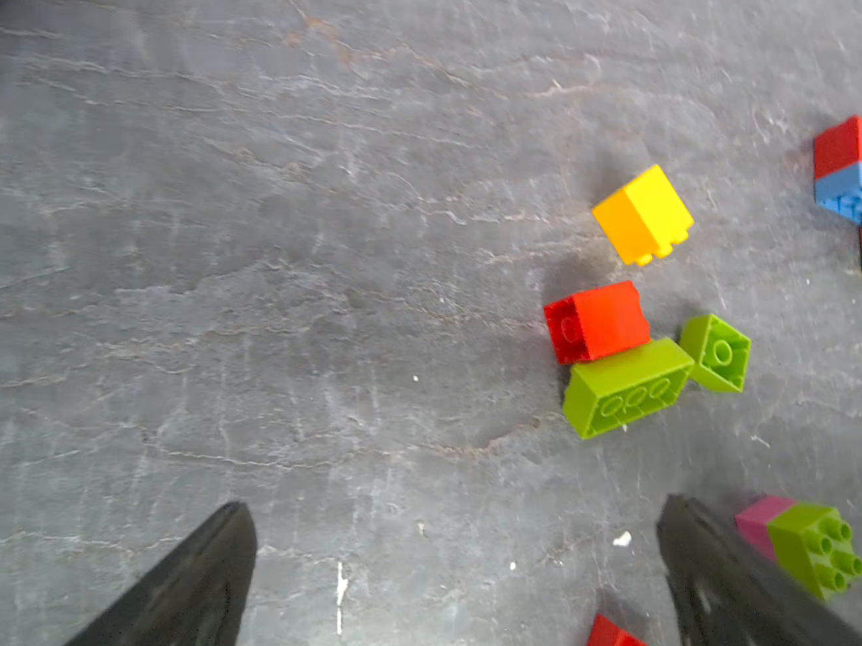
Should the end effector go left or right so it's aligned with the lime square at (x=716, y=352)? right
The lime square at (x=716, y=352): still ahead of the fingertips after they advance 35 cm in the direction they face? no
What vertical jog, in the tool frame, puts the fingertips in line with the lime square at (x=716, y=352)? down by 6.9 cm
